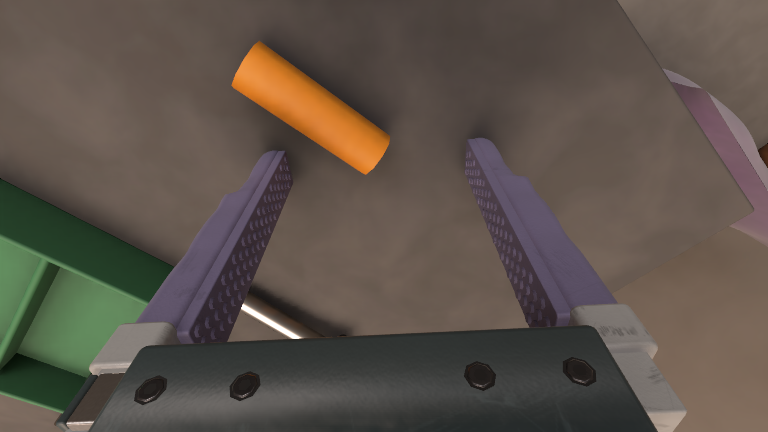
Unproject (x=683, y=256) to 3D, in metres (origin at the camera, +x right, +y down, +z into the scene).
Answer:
(0.949, 0.128, 1.144)

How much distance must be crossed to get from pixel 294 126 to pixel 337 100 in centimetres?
2.0

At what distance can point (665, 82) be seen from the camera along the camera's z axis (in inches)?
5.83

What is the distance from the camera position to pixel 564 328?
6.2 cm

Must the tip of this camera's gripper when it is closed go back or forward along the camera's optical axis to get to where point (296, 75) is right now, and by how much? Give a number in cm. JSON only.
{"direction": "back", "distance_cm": 3.4}

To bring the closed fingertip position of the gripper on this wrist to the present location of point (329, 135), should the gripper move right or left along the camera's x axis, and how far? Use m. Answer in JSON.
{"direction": "left", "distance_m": 0.018}

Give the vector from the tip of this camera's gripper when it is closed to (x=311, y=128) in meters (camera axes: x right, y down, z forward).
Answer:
(-0.024, -0.008, -0.029)

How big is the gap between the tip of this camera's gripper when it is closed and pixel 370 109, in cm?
2.4

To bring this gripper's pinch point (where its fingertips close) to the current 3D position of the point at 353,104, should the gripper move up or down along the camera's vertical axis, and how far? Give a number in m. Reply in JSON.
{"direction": "up", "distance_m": 0.022}

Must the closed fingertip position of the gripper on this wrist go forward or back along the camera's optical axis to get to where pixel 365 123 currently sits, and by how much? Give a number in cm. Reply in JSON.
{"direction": "back", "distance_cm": 2.2}

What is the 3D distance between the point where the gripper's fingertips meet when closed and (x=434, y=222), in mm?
46

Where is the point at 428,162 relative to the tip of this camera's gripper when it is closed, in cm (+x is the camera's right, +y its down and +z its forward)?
(2.4, 0.0, 0.1)

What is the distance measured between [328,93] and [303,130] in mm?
17

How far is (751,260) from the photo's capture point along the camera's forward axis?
100.4 centimetres

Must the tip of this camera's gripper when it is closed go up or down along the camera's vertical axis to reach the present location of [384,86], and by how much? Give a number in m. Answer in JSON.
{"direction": "up", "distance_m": 0.028}

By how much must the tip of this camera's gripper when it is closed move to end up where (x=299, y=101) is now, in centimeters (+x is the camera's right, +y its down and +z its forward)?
(-2.8, -1.7, -3.4)

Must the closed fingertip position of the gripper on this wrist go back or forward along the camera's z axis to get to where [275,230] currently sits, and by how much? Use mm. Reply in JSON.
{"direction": "forward", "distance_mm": 22}

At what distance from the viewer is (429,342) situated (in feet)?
0.20

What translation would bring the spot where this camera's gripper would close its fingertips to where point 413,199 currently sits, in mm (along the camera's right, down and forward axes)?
(18, 17, 12)

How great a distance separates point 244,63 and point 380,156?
59 mm
